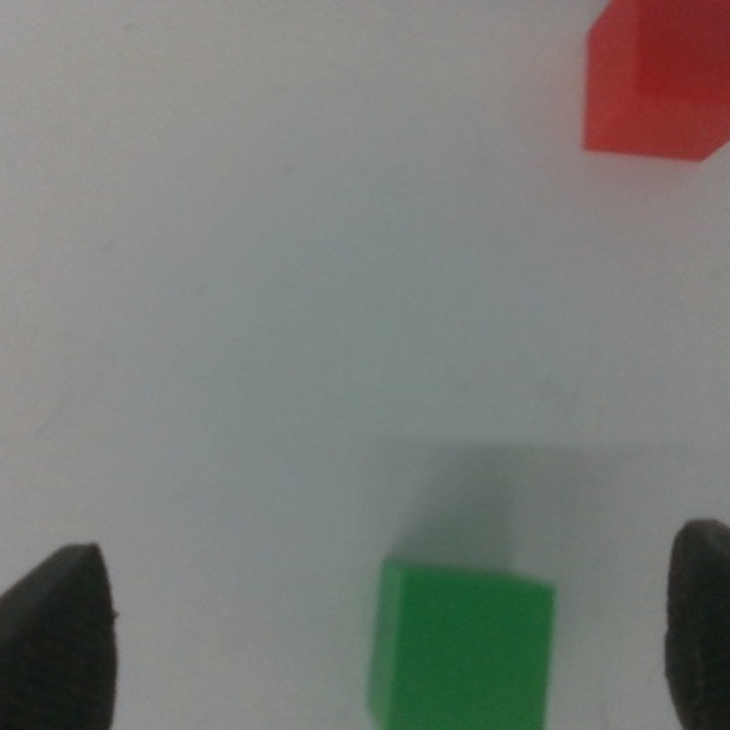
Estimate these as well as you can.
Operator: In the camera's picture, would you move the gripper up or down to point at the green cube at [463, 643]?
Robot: Down
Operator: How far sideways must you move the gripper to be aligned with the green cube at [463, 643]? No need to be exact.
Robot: 26 millimeters right
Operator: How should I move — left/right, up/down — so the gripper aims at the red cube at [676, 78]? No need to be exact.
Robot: 101 millimeters right, then 51 millimeters up
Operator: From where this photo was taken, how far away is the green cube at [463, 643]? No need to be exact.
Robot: 291 millimeters
